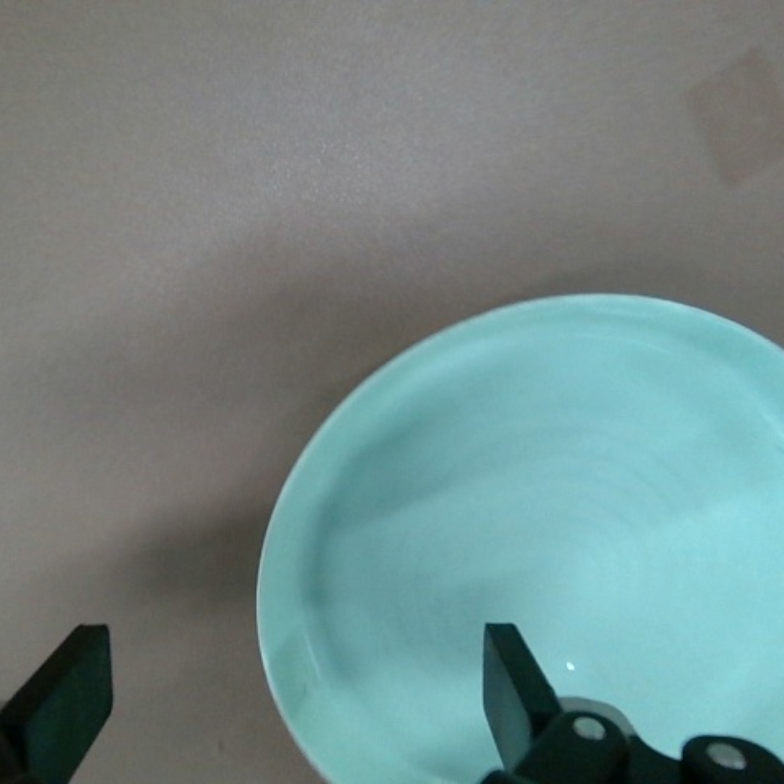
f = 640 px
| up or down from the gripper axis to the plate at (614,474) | Up. |
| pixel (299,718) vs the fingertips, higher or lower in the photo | Lower. |
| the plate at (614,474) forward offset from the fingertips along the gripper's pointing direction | 2.8 cm. |
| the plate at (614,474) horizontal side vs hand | Right. |
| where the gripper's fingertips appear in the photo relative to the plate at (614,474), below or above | Below. |
